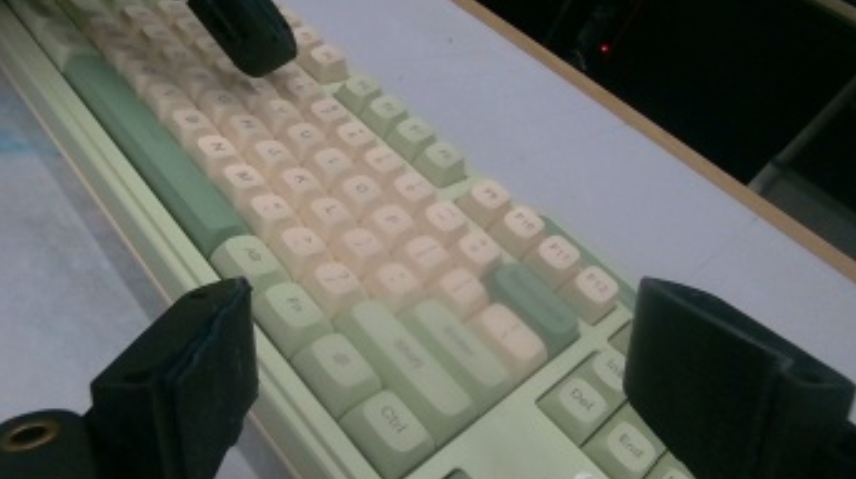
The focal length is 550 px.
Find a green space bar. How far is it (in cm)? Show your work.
Position in the image: (189, 196)
Edges: (135, 164), (171, 136)
Size in the image = √((171 − 135)² + (164 − 136)²) = 46 px
Actual size ≈ 1.7 cm
Depth = focal length × actual size / size in the image = 550 × 1.7 / 46 = 20.3 cm
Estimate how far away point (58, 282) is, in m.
0.181
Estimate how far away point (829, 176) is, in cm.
135.4
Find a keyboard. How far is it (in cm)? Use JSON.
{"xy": [490, 477], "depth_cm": 15.3}
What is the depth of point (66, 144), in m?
0.210
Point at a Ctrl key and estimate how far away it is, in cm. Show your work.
Position in the image: (385, 430)
Edges: (365, 405), (414, 466)
Size in the image = √((414 − 365)² + (466 − 405)²) = 78 px
Actual size ≈ 2.1 cm
Depth = focal length × actual size / size in the image = 550 × 2.1 / 78 = 14.8 cm
